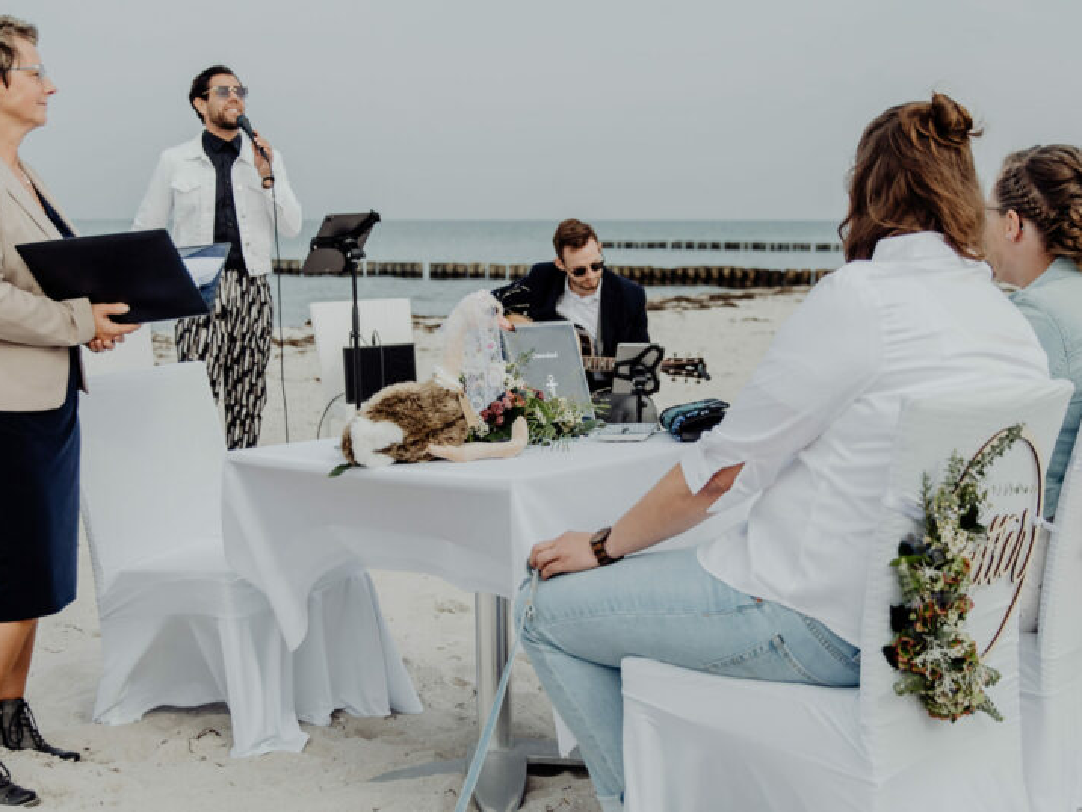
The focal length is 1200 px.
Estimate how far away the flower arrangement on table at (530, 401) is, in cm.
289.1
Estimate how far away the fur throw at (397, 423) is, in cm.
261.3
